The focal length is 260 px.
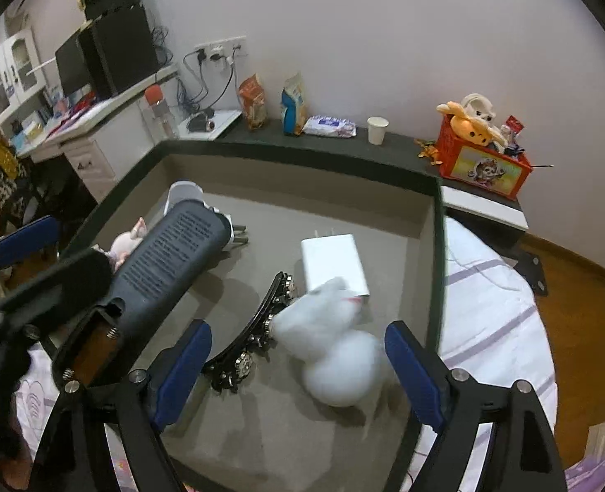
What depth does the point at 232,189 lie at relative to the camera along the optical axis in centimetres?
25.1

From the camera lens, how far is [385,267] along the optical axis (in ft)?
0.635

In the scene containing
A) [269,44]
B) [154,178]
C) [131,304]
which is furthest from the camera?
[269,44]

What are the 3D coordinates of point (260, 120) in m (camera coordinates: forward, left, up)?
(0.961, 0.170, 0.525)

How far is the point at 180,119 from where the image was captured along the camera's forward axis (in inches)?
40.09

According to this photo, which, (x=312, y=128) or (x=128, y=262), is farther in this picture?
(x=312, y=128)

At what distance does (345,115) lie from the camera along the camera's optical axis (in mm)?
939

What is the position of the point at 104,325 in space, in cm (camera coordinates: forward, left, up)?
(10.0, 10.4, -4.1)

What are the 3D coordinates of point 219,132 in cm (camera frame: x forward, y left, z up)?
(91.3, 32.7, 45.7)

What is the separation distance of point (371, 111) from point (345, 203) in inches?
34.07

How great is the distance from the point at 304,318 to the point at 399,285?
9.6cm

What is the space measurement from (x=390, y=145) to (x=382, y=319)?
862 mm

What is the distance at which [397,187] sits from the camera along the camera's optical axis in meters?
0.193

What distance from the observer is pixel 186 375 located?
8.0 centimetres

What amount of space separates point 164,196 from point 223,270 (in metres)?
0.137

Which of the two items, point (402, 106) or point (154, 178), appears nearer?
point (154, 178)

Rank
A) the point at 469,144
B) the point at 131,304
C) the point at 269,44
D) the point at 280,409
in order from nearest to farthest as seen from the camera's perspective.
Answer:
the point at 131,304, the point at 280,409, the point at 469,144, the point at 269,44

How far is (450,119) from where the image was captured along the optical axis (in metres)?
0.669

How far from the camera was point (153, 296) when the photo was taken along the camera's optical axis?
0.381ft

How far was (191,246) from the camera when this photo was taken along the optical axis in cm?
13.9

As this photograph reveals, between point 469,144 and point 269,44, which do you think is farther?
point 269,44

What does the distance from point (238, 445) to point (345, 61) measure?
3.421ft

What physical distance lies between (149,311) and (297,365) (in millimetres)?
97
